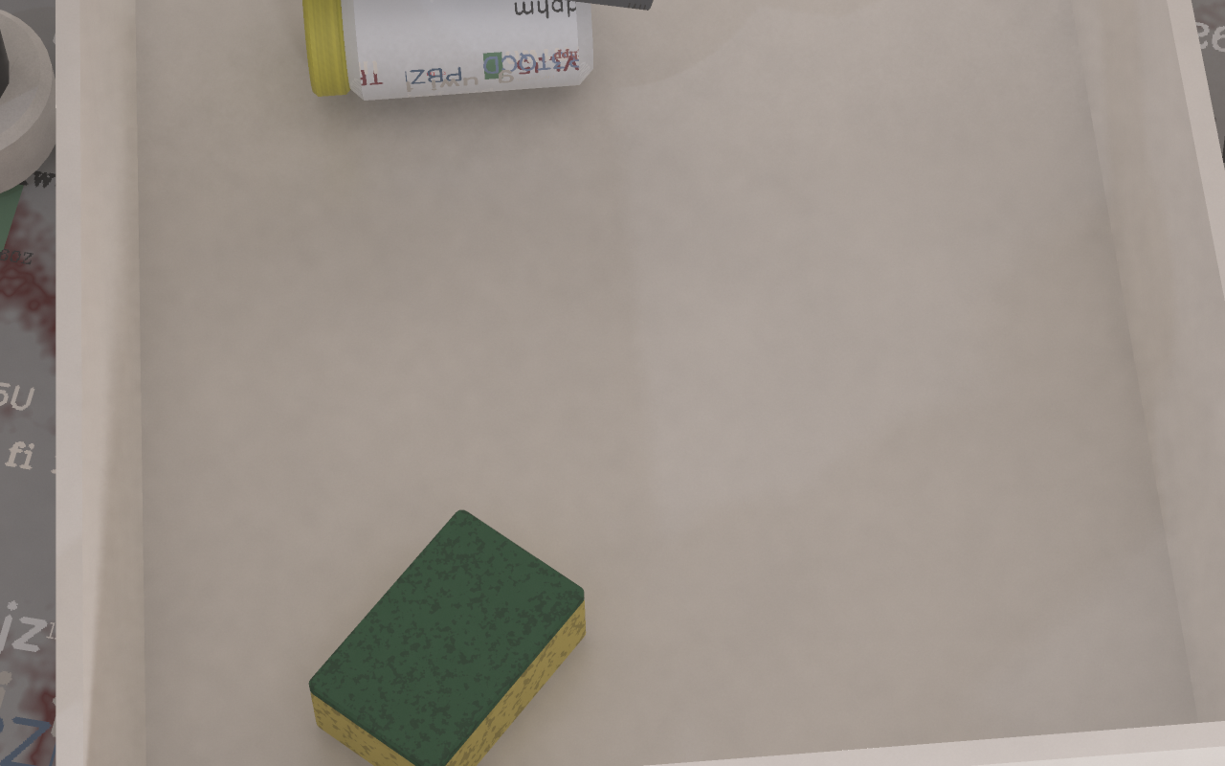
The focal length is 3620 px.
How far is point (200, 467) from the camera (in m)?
1.377
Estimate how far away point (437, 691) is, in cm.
128.9
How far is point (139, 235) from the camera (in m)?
1.431
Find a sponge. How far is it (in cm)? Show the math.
Location: (450, 651)
Endpoints: (380, 598), (518, 714)
Apparent size = sqrt((518 - 380)^2 + (714 - 598)^2) = 180 px
Actual size: about 6.5 cm
Distance from the camera = focal length * actual size / apparent size = 3620 * 6.5 / 180 = 130.7 cm
